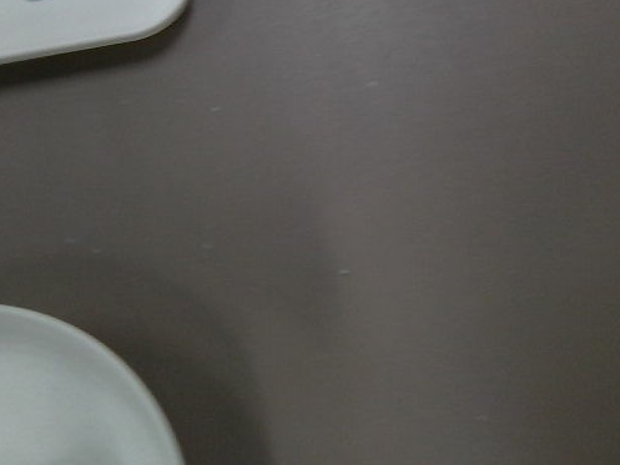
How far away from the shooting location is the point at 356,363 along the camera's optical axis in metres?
0.264

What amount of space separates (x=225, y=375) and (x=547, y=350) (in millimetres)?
147

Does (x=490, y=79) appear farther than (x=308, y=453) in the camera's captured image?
Yes

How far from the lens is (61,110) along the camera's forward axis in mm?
284

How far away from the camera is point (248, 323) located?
0.877ft

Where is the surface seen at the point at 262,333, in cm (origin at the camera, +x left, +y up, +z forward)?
(2.2, -4.6, 26.7)

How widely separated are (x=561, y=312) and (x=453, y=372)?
57mm

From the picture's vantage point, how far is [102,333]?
26.8 cm

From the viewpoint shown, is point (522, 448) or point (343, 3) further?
point (343, 3)

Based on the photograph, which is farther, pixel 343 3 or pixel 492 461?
pixel 343 3

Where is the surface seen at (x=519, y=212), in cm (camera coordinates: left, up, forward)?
(-9.9, 0.9, 27.2)

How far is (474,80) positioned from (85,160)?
19.4 cm

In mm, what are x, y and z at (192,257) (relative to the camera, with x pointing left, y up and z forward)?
(55, -12, 272)

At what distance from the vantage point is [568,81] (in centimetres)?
27.9

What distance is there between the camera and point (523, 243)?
270 millimetres

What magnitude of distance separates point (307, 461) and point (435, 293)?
0.095 m

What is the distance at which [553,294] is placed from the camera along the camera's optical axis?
0.874 ft

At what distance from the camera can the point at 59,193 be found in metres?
0.278

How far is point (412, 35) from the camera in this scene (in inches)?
11.21

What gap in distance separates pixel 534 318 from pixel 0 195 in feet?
0.850

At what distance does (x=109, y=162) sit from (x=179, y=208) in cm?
4.2
